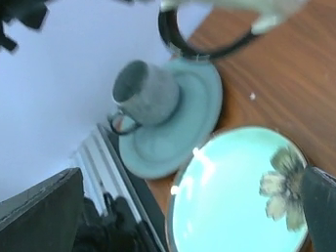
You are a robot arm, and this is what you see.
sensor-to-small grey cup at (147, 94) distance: 58.9 centimetres.
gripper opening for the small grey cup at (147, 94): 10.6 centimetres.
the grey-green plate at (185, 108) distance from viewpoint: 63.0 centimetres.
